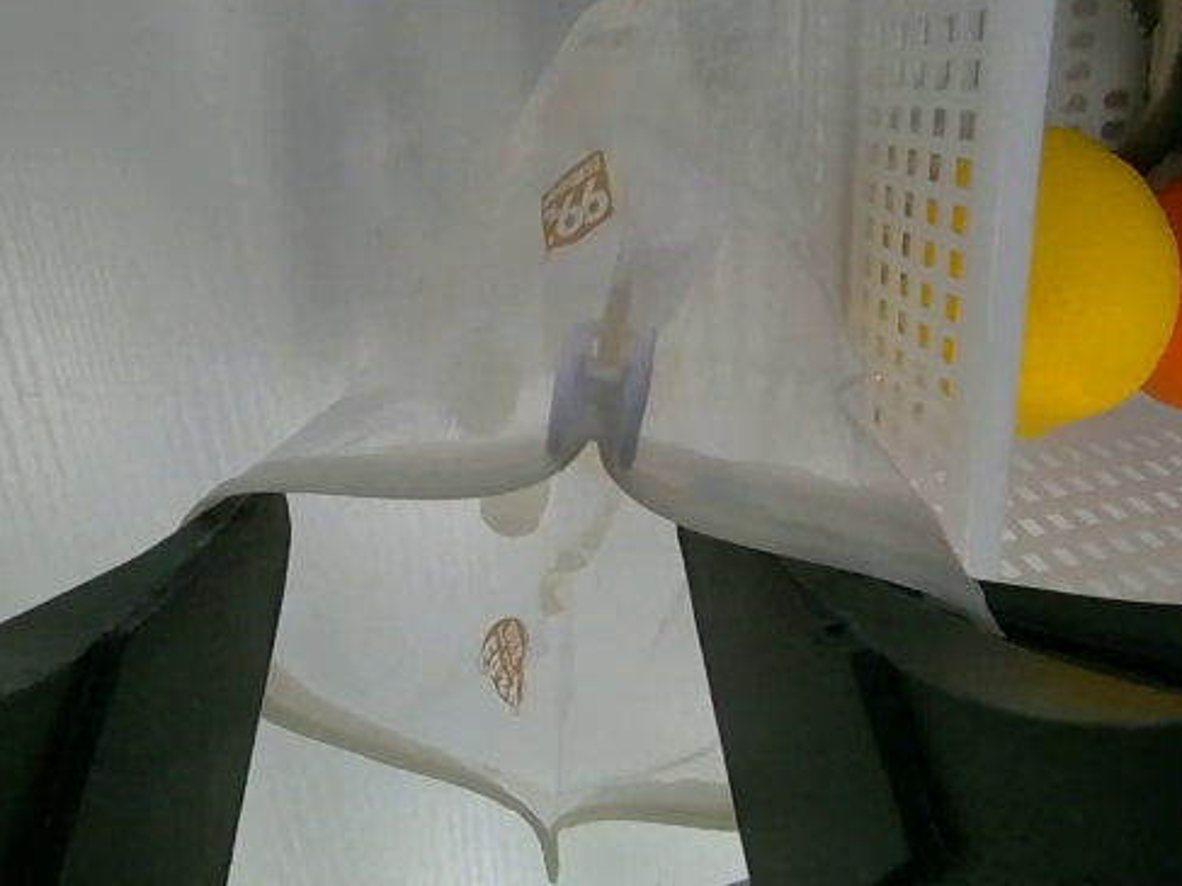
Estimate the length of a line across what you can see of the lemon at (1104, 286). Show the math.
Actual size ~ 6.8 cm
Endpoints: (1092, 413), (1117, 159)
Size in pixels = sqrt((1117 - 1092)**2 + (413 - 159)**2) = 255 px
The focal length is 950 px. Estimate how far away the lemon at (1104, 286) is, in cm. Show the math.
Depth = focal length * actual size / size in pixels = 950 * 6.8 / 255 = 25.3 cm
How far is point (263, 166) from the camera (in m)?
0.244
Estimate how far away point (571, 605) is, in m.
0.305
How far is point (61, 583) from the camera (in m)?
0.261
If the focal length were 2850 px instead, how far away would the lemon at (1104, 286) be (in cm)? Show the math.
Depth = focal length * actual size / size in pixels = 2850 * 6.8 / 255 = 76.0 cm
